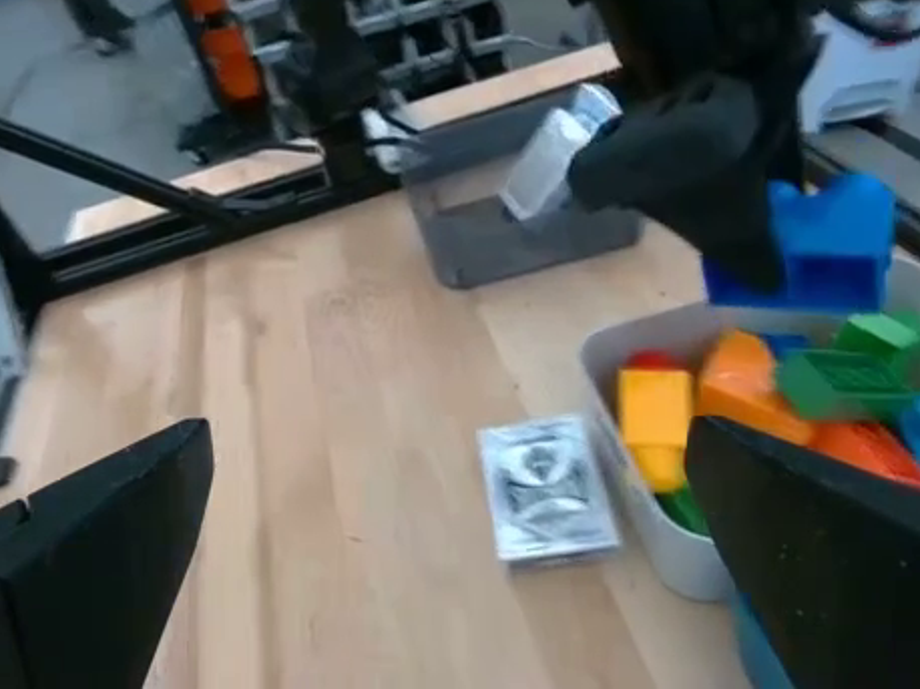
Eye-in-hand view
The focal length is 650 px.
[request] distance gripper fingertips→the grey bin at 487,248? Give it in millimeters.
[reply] 431 mm.
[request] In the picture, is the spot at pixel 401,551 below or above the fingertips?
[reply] Below.
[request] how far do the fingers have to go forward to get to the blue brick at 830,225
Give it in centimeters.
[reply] 15.3 cm.
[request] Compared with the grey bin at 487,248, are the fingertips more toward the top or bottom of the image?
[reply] Bottom.
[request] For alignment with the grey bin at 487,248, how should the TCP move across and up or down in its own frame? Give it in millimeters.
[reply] 71 mm to the right; 66 mm down.
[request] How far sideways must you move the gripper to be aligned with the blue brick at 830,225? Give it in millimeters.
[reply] 162 mm to the right.
